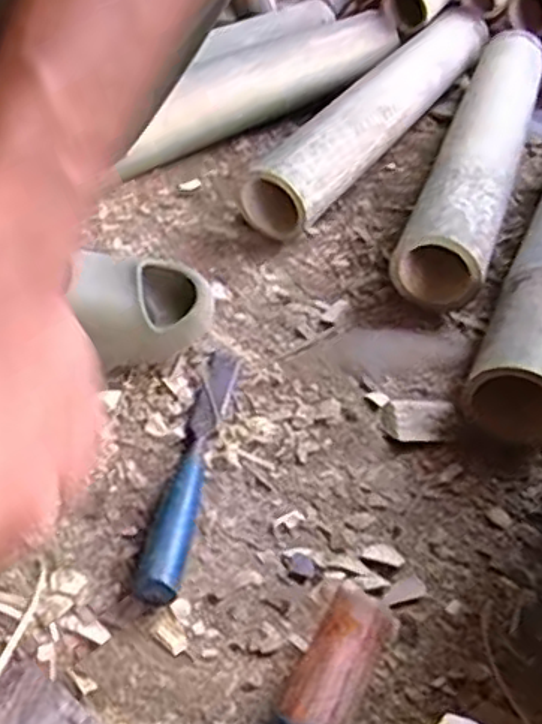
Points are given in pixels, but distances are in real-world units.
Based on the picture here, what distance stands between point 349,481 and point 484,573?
10.6 cm

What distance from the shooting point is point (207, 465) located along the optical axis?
58.0cm

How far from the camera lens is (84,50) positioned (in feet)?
0.812

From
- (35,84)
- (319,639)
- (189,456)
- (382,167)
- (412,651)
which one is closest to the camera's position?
(35,84)

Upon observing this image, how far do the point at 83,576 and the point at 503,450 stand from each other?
30.5 centimetres

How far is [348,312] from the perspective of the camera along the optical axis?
0.707 metres

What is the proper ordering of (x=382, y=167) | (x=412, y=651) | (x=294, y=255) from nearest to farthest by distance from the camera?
(x=412, y=651)
(x=294, y=255)
(x=382, y=167)

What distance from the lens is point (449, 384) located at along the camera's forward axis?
25.27 inches

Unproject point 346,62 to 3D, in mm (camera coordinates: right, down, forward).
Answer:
(93, -369, 1021)

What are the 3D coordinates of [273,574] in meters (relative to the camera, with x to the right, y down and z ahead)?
(0.002, 0.133, 0.531)

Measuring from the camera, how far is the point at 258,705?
0.463m

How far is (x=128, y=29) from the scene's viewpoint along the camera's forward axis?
9.90 inches

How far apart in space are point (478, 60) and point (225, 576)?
749mm

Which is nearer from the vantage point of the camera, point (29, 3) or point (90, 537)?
point (29, 3)

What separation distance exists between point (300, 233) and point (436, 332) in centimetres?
17.4

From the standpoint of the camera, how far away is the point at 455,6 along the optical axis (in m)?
1.029

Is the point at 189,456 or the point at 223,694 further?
the point at 189,456

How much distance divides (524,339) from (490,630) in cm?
20.3

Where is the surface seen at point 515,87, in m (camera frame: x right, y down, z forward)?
(0.281, -0.315, 0.949)

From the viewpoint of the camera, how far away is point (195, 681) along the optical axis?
1.541 ft

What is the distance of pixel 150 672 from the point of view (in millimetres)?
470

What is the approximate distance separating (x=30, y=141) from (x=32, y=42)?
0.029m

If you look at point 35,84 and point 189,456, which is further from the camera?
point 189,456
